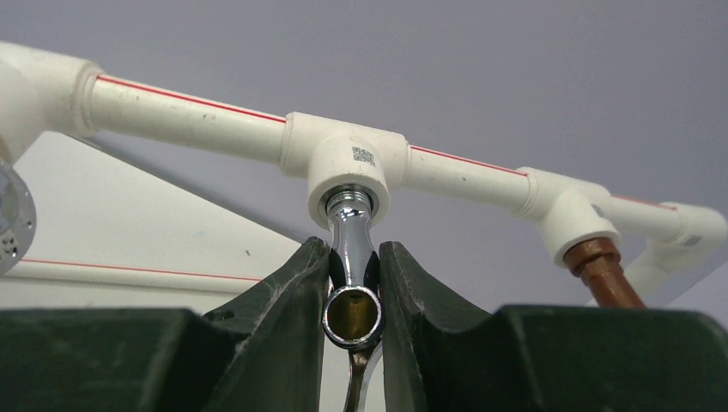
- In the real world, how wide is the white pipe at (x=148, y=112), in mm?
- That'd be about 23 mm.
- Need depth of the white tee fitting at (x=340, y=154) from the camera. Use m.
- The depth is 0.16 m.
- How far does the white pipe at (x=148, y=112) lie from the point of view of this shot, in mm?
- It's 159 mm away.
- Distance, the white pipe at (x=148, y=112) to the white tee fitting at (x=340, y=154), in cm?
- About 9 cm apart.
